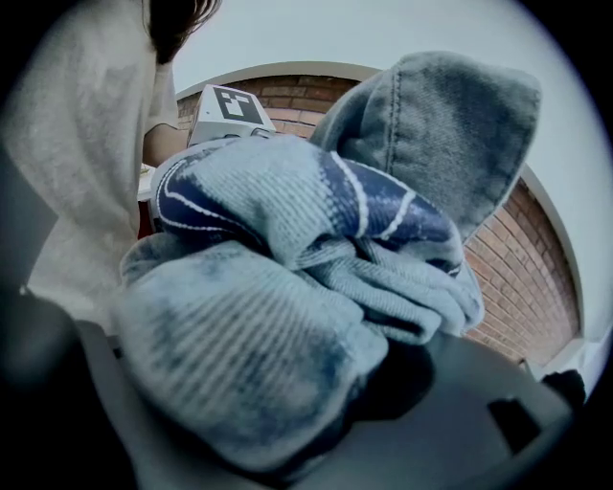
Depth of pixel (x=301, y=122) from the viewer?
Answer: About 496 millimeters.
